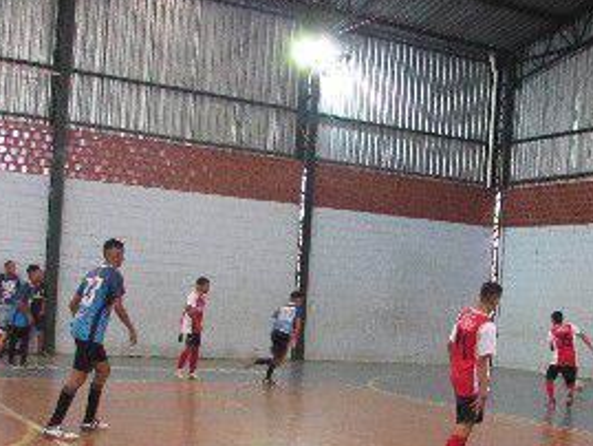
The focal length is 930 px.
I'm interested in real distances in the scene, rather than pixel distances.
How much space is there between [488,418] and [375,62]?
14755 millimetres

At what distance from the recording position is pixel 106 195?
23.6 meters

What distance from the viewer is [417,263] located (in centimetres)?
2725

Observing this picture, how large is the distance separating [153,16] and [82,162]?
13.4 feet

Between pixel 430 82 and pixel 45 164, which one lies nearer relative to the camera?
pixel 45 164

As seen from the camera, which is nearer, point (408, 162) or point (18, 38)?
point (18, 38)

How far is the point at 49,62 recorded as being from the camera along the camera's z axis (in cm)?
2330

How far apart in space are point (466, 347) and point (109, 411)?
5.80 m

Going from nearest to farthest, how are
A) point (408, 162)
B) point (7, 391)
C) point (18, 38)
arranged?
1. point (7, 391)
2. point (18, 38)
3. point (408, 162)

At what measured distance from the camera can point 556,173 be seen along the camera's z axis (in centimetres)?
2649

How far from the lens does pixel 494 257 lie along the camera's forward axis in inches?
1107

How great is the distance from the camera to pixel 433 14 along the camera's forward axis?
1013 inches

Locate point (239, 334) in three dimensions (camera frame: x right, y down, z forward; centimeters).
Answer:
(-149, 296, 2473)

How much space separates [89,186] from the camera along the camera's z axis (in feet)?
76.9

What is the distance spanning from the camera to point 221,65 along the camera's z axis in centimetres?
2500

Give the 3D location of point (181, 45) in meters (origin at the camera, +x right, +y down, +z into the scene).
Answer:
(-2.84, -4.46, 24.54)

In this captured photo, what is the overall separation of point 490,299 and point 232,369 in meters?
13.2

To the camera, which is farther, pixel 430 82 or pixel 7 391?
pixel 430 82

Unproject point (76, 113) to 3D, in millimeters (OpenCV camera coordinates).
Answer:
(-5273, -2593, 23548)

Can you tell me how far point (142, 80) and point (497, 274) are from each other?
38.8 feet

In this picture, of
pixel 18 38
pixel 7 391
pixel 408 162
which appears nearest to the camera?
pixel 7 391

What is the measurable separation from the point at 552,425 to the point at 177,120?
552 inches

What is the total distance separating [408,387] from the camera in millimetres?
19005
